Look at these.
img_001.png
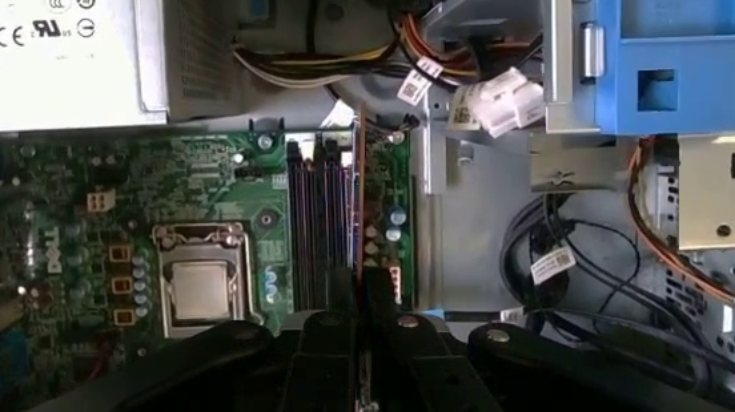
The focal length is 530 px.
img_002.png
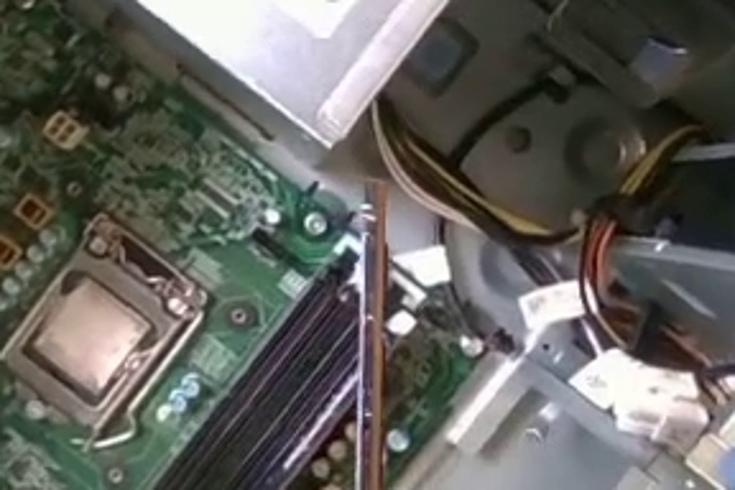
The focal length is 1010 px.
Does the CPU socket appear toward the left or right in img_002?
Left.

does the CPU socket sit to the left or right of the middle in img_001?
Left.

